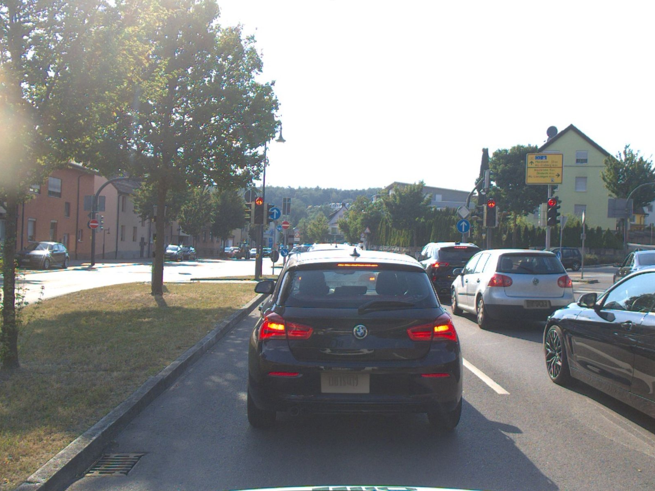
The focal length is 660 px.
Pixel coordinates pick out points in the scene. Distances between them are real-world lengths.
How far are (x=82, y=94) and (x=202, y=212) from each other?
70049mm

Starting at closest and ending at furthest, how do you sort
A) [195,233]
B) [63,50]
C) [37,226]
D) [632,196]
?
[63,50]
[37,226]
[632,196]
[195,233]

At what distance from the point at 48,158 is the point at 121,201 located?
57.0 metres

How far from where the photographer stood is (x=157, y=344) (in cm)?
904

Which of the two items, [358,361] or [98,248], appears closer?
[358,361]

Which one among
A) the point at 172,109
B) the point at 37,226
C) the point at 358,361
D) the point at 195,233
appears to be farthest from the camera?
the point at 195,233

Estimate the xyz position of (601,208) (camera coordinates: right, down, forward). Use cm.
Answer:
(2834, -360, 6821)

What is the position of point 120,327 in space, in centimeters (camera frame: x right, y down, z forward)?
(-341, 130, 1093)

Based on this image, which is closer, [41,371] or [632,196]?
[41,371]

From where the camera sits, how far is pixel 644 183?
53057 millimetres

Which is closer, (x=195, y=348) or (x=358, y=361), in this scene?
(x=358, y=361)

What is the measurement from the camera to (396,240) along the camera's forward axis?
70.7m

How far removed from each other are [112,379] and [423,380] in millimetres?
3463

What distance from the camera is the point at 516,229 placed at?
57439 mm

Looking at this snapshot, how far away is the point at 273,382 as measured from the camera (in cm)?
486

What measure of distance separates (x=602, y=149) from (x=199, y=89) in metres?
61.5

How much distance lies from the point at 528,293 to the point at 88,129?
8.19 metres

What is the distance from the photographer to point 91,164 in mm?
15562

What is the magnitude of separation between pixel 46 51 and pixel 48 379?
9.75 feet

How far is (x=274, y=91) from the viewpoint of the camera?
1718 cm

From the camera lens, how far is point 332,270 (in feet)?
17.4

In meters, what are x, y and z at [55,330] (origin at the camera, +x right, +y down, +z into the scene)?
(-4.25, 1.27, 10.32)

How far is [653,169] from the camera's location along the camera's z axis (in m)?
57.4
